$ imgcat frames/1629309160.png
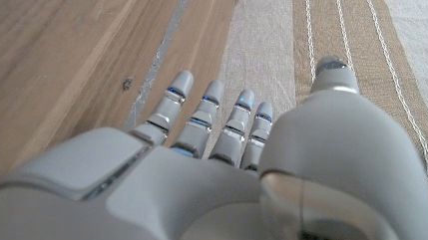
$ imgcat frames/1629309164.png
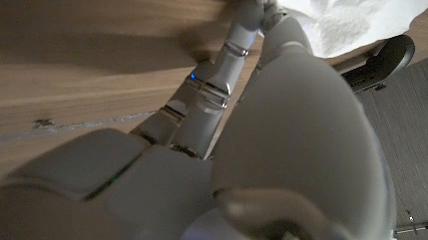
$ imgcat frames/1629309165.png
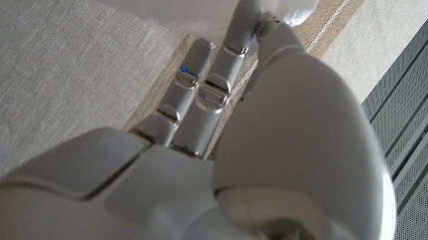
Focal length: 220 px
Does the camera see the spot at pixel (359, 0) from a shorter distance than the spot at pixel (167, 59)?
no

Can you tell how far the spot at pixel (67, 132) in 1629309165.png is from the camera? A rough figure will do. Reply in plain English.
45 cm from the camera.

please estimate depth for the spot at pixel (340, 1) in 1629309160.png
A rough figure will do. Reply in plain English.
Roughly 69 cm from the viewpoint.

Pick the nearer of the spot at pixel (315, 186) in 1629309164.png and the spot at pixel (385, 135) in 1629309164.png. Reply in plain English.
The nearer one is the spot at pixel (315, 186) in 1629309164.png.

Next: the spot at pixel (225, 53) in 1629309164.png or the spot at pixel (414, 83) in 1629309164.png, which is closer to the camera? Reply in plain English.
The spot at pixel (225, 53) in 1629309164.png is nearer.

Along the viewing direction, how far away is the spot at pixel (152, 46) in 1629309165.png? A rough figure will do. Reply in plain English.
Roughly 45 cm from the viewpoint.

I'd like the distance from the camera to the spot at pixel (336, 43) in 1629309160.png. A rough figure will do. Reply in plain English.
It's about 61 cm away.

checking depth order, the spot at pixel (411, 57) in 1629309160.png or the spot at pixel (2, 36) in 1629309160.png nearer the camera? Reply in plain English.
The spot at pixel (2, 36) in 1629309160.png is nearer the lens.

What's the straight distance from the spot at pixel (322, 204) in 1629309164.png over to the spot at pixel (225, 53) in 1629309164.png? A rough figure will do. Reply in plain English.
The distance is about 9 cm.

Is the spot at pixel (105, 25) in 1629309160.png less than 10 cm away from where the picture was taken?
no

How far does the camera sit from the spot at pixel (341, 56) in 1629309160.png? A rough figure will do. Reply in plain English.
58 cm.

